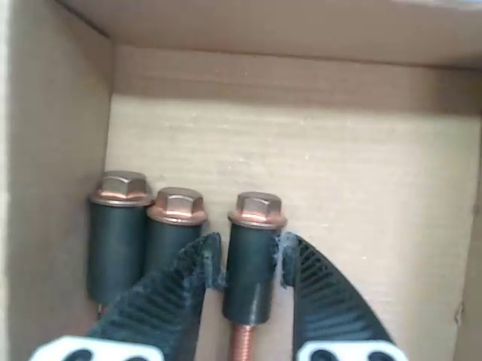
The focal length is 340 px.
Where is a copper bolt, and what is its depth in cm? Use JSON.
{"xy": [242, 334], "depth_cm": 12.5}
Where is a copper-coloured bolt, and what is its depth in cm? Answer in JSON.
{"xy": [178, 206], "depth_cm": 11.4}
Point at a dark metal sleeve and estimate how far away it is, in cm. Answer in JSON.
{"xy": [253, 247], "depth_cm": 11.5}
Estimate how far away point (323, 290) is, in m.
0.095
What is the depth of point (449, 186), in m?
0.134
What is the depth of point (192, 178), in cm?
13.1
